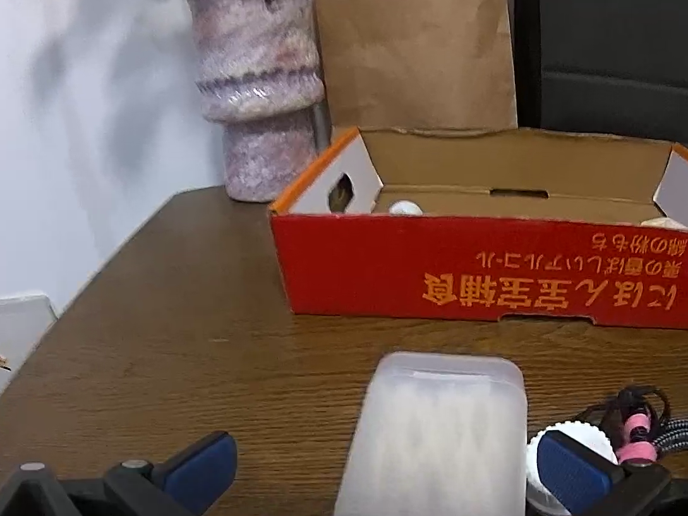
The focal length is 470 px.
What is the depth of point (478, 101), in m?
0.452
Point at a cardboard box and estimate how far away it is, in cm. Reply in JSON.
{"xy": [529, 223], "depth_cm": 23.5}
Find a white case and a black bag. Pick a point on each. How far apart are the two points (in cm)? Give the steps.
White case: at (434, 468), depth ≈ 15.4 cm
Black bag: at (627, 4), depth ≈ 34.8 cm
Offset across the image ≈ 43.0 cm
Depth offset = 34.8 - 15.4 = 19.4 cm
Total distance = √(offset across the image² + depth offset²) = √(43.0² + 19.4²) = 47.2 cm
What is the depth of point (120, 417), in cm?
23.2
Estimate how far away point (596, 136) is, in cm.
40.1
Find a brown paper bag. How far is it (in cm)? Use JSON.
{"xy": [413, 26], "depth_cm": 42.0}
